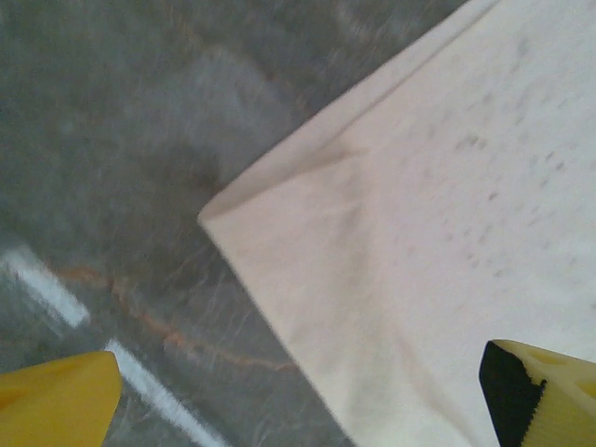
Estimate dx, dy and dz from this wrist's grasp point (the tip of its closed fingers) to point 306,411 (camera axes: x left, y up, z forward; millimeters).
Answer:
(-6, -67, 104)

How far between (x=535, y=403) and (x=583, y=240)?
215mm

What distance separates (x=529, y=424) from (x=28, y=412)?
0.10 meters

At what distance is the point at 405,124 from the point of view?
0.19 metres

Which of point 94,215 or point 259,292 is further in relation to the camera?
point 259,292

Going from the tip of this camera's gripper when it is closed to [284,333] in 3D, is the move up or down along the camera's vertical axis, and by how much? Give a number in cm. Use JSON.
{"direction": "down", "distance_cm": 2.1}

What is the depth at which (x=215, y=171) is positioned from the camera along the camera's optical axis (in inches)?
6.60

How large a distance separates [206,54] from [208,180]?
55mm

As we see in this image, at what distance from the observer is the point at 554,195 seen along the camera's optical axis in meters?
0.22

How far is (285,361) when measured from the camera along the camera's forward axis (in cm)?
19.0

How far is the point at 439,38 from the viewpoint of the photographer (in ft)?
0.62

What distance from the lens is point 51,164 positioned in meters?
0.15

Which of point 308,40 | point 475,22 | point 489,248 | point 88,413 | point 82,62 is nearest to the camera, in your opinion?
point 88,413

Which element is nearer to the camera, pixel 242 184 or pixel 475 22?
pixel 242 184

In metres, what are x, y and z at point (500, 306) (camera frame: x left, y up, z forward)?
(-0.127, -0.051, 0.224)

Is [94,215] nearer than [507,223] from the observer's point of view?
Yes

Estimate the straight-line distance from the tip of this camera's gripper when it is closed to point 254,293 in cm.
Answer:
8.8

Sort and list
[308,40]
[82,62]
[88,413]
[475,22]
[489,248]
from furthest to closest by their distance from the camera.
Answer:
[489,248] > [475,22] > [308,40] > [82,62] > [88,413]

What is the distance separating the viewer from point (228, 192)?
0.559 ft

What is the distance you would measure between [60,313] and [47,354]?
0.02m

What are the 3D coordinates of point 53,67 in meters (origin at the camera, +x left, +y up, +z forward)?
(0.096, 0.063, 0.145)

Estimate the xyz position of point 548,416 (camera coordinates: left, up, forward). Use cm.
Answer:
(-4.9, -3.7, 7.0)

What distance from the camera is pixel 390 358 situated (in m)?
0.21

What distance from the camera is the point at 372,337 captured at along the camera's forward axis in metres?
0.20

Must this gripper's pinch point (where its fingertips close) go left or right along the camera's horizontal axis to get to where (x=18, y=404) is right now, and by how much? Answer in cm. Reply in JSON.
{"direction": "left", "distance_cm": 5.2}

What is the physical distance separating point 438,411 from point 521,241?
11.5 cm

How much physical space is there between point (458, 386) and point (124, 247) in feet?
0.68
